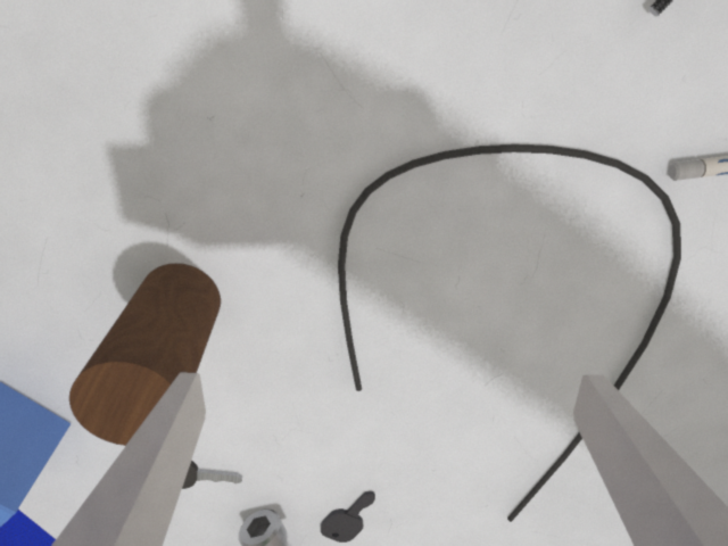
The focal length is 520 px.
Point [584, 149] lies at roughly 0.22 metres from the camera.
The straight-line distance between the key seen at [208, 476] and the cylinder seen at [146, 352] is 0.14 metres.
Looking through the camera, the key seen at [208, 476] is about 0.28 metres away.
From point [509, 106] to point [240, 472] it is 0.23 metres.
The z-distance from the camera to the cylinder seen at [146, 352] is 0.17 metres.
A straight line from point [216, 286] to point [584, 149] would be 0.17 metres long.
